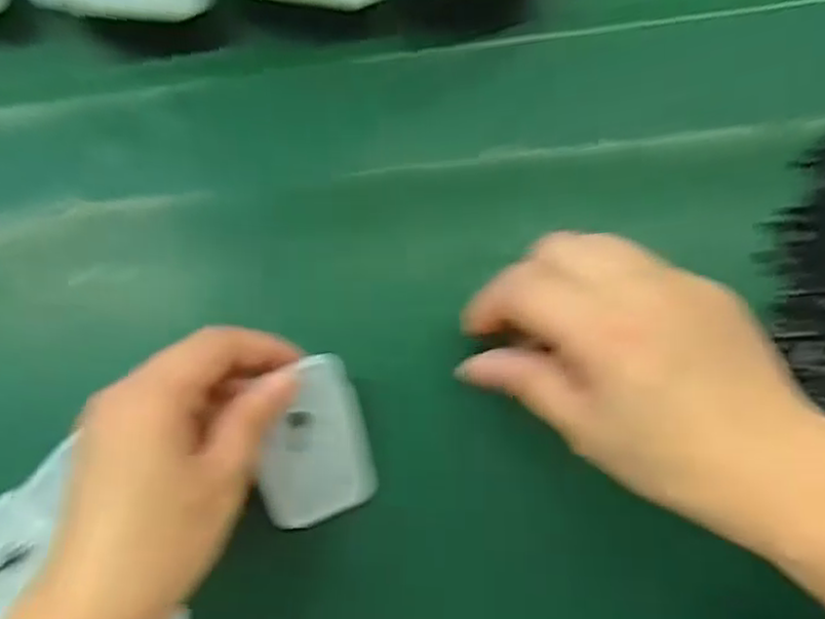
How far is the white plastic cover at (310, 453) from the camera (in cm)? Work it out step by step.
Endpoints: (312, 355), (312, 527)
Physical size ~ 7.1 cm
Size in pixels = 527 - 355 = 172 px
Focal length ~ 710 px
Depth = focal length * physical size / size in pixels = 710 * 7.1 / 172 = 29.3 cm
